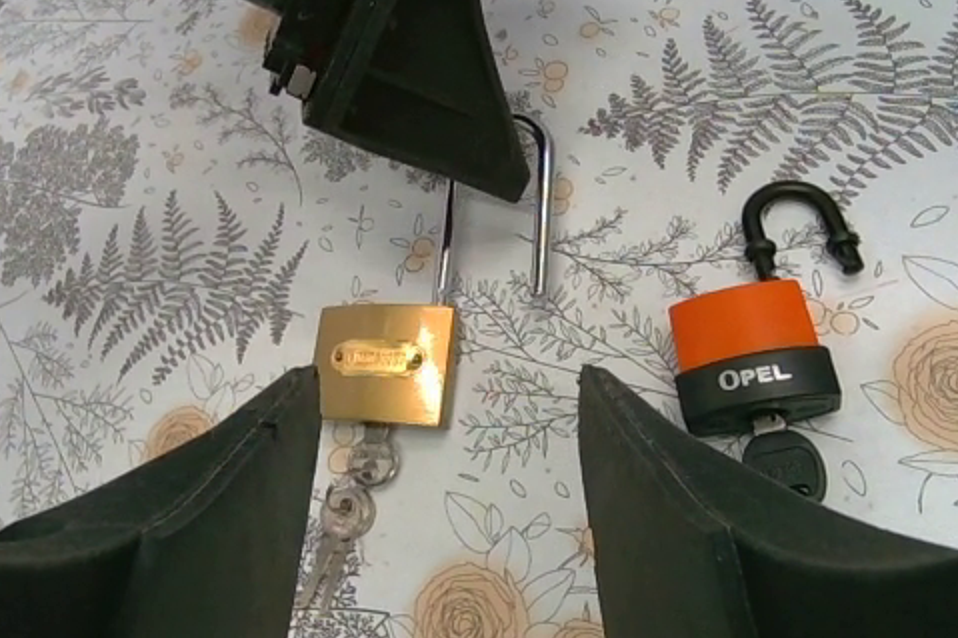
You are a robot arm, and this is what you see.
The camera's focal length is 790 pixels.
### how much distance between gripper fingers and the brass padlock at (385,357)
approximately 5.8 inches

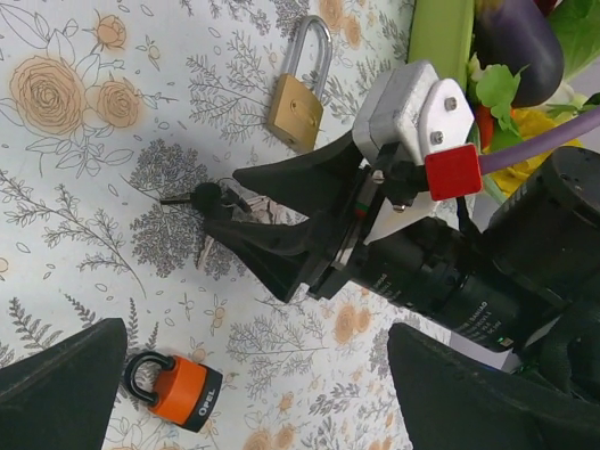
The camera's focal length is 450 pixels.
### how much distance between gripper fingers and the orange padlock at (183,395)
approximately 6.9 inches

